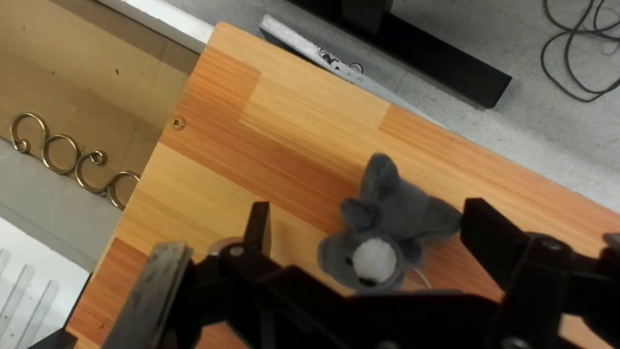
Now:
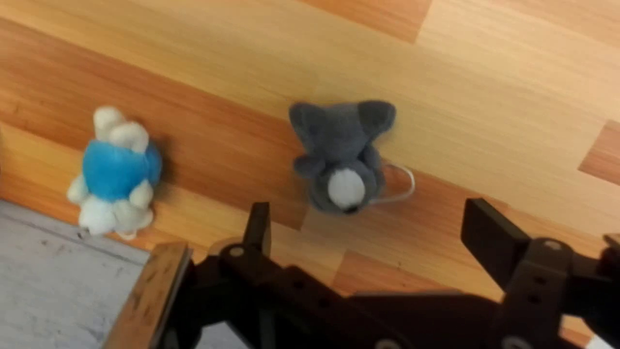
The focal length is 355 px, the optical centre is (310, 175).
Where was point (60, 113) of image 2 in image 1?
hidden
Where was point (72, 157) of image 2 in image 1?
out of view
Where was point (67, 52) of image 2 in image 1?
hidden
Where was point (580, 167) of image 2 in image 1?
out of view
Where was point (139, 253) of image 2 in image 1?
out of view
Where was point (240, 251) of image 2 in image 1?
on the gripper
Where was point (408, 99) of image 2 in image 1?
out of view
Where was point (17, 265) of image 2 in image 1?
out of view
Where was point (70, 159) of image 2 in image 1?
out of view
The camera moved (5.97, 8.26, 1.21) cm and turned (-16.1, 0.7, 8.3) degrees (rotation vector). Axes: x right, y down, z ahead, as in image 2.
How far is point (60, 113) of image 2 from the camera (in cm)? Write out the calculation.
Same point in image 1: hidden, so can't triangulate
Depth by eye ~ 21.7 cm
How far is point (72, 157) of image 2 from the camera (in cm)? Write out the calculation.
Same point in image 1: out of view, so can't triangulate
Depth by eye ~ 22.4 cm
